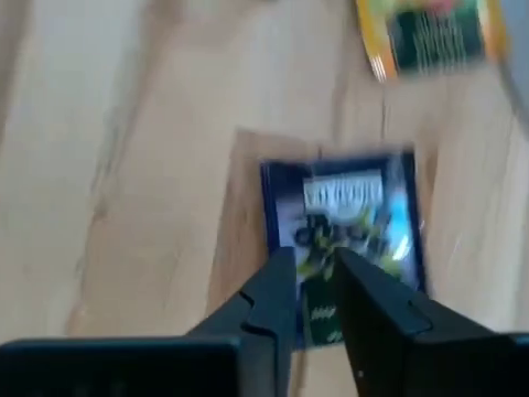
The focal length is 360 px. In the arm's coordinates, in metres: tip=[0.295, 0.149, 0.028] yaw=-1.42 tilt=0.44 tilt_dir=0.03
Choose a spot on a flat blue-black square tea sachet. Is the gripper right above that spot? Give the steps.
Flat blue-black square tea sachet: at (342, 238)
Where the gripper would land: (307, 252)
Error right in the image ≈ 0.014 m
Error up in the image ≈ 0.005 m
Image right, in the arm's axes = (cos(yaw), sin(yaw)) = (cos(-1.42), sin(-1.42)) = (0.150, -0.989)
Image up, in the arm's axes = (-sin(yaw), cos(yaw)) = (0.989, 0.150)
Move = error right × image right + error up × image up = 0.014 × (0.150, -0.989) + 0.005 × (0.989, 0.150) = (0.007, -0.013) m
Target = tip + move = (0.295, 0.149) + (0.007, -0.013) = (0.302, 0.136) m
Distance to move = √(0.007² + (-0.013)²) = 0.015 m
Lined up (within 0.02 m)? 0.015 < 0.02, so yes
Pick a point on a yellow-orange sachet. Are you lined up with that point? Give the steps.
Yellow-orange sachet: at (430, 32)
Where the gripper would land: (307, 252)
Error right in the image ≈ 0.053 m
Error up in the image ≈ 0.093 m
Image right, in the arm's axes = (cos(yaw), sin(yaw)) = (cos(-1.42), sin(-1.42)) = (0.150, -0.989)
Image up, in the arm's axes = (-sin(yaw), cos(yaw)) = (0.989, 0.150)
Move = error right × image right + error up × image up = 0.053 × (0.150, -0.989) + 0.093 × (0.989, 0.150) = (0.100, -0.038) m
Target = tip + move = (0.295, 0.149) + (0.100, -0.038) = (0.395, 0.111) m
Distance to move = √(0.100² + (-0.038)²) = 0.107 m
Lined up (within 0.02 m)? 0.107 ≥ 0.02, so no
